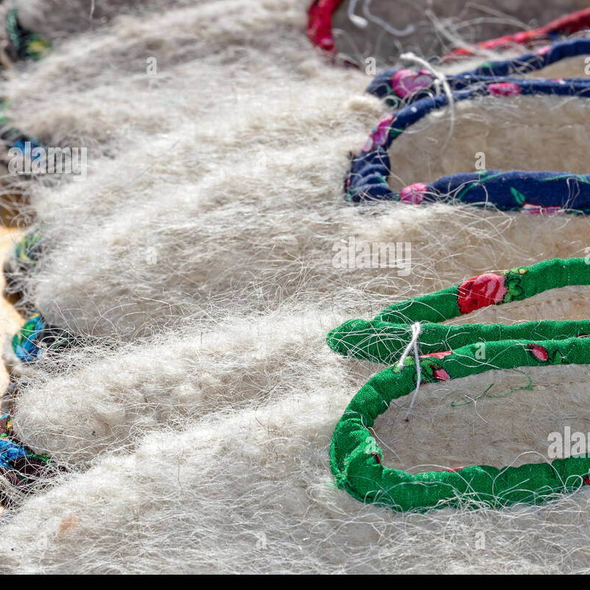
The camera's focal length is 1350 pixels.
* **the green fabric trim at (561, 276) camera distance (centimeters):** 43
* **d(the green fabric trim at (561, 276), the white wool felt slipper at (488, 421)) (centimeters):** 5
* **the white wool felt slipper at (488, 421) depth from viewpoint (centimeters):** 42
